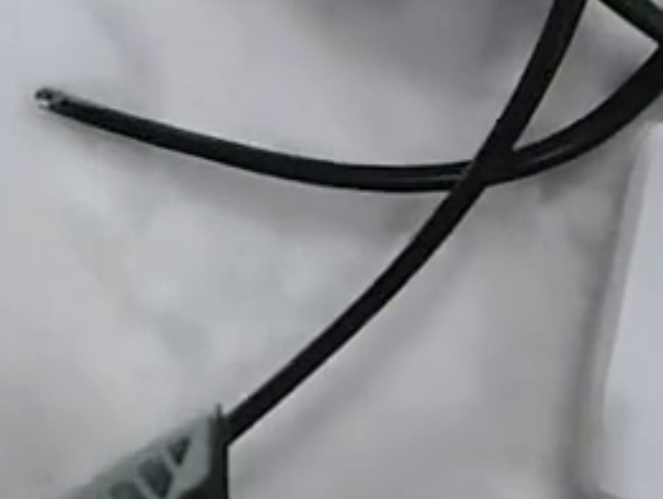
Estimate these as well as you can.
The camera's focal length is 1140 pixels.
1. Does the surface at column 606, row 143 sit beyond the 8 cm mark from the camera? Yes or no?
Yes.
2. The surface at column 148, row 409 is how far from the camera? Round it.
18 cm.
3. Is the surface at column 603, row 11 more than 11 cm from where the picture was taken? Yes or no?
Yes.
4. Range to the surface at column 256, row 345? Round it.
18 cm.
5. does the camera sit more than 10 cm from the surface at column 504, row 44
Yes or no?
Yes.
